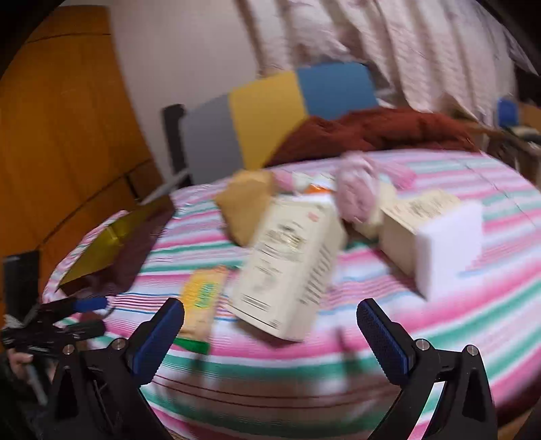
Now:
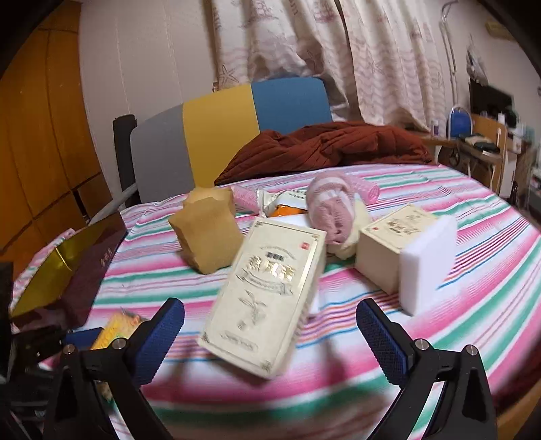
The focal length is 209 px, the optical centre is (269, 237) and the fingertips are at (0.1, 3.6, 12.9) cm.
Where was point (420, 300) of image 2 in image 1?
[435, 284]
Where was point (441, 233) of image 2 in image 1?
[463, 217]
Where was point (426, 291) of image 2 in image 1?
[442, 276]
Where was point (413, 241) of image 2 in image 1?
[430, 223]
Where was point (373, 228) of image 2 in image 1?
[395, 209]
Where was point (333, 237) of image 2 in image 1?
[356, 216]
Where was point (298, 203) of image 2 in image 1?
[331, 183]
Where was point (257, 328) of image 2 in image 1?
[271, 291]
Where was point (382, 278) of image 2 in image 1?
[401, 259]
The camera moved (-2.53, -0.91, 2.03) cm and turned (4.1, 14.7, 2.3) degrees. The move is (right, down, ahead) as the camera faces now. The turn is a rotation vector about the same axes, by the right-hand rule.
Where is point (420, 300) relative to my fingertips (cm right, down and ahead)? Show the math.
In image 1: (435, 284)
Lens distortion: significant, but it mostly cancels in the depth
With the camera's turn undone = (435, 284) rotated by (-4.1, -14.7, -2.3) degrees = (364, 287)
Disparity in x = 364 - 420 = -56 px
Pixels from centre = 364 - 269 = 95 px
Depth = (focal length * move right - pixels from centre * move ahead) / disparity = (209 * (-2.53) - 95 * 2.03) / (-56) = (-528.77 - 192.85) / (-56) = -721.62 / (-56) = 12.9 cm
Right of the camera ≈ 12.1 cm
Down from the camera ≈ 5.1 cm
From the fingertips = (right, down, depth) - fingertips = (12.1, 5.1, 12.9) - (0.1, 3.6, 12.9) = (12.0, 1.5, 0.0) cm
Would closing now pinch that exact spot? no
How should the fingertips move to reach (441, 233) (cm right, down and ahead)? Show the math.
In image 1: (463, 217)
Lens distortion: too large to triangulate
Depth ≈ 13.8 cm
Right of the camera ≈ 15.2 cm
Down from the camera ≈ -0.4 cm
From the fingertips = (right, down, depth) - fingertips = (15.2, -0.4, 13.8) - (0.1, 3.6, 12.9) = (15.1, -4.0, 0.9) cm
Would closing now pinch that exact spot? no
